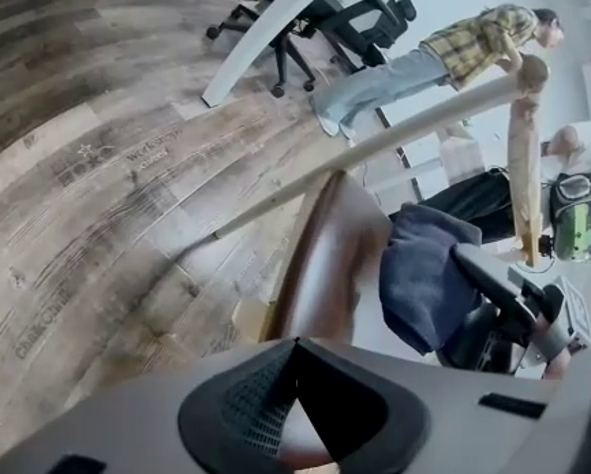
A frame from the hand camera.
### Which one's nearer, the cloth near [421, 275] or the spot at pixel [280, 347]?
The spot at pixel [280, 347]

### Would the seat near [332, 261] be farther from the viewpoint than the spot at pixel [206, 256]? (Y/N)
N

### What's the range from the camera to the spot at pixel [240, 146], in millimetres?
Approximately 672 mm

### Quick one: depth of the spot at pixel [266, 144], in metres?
Approximately 0.768 m

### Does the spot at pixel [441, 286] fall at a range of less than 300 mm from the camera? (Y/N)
Y

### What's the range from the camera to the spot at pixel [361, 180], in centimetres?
Approximately 134.3 cm

